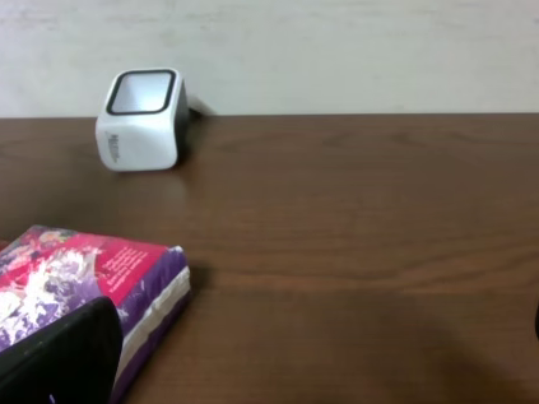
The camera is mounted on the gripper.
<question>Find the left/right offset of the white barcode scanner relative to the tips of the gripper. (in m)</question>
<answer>0.198 left</answer>
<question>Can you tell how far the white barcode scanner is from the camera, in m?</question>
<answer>0.465</answer>
